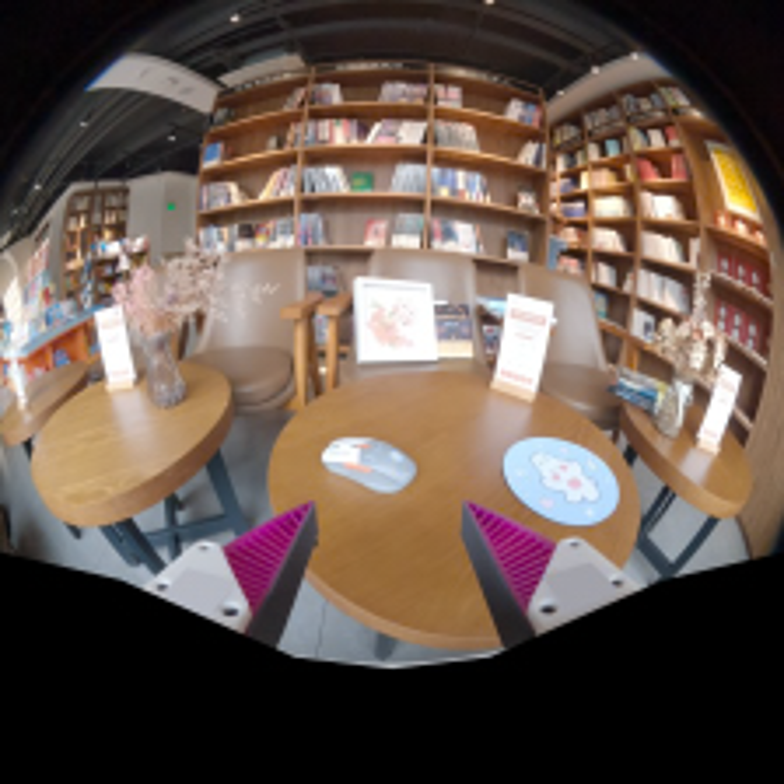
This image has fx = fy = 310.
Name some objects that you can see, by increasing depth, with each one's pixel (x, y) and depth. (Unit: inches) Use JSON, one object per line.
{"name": "computer mouse", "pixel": [369, 463], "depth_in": 14.7}
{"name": "round blue mouse pad", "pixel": [561, 481], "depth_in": 15.3}
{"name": "dried pink flowers", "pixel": [155, 299], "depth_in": 15.5}
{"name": "glass vase", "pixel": [166, 386], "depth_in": 19.1}
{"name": "white sign stand", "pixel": [519, 365], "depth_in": 24.6}
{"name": "white framed picture", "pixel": [393, 320], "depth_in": 40.7}
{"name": "book", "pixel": [453, 323], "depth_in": 44.0}
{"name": "brown leather chair", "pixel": [575, 369], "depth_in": 44.4}
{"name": "brown leather chair", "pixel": [264, 344], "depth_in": 45.8}
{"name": "brown leather chair", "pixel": [453, 278], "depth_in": 45.8}
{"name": "book", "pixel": [358, 180], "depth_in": 70.3}
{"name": "book", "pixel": [516, 239], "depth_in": 74.0}
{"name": "book", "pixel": [376, 229], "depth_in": 78.3}

